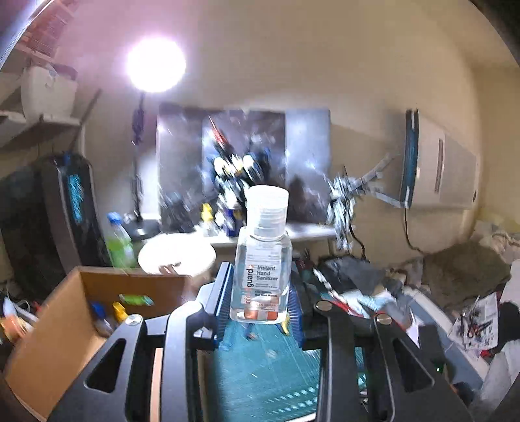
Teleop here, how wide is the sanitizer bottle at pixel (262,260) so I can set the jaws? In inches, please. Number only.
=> 1.0
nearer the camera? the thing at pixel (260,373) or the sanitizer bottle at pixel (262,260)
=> sanitizer bottle
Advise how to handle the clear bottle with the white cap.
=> Grip it gently around its sides and keep it upright so the plastic isn't crushed and nothing leaks.
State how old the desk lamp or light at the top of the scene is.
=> I can't tell the light's age from a photo.
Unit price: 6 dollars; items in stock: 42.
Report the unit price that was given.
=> The unit price given is 6 dollars.
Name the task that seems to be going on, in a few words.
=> Picking up a hand sanitizer bottle
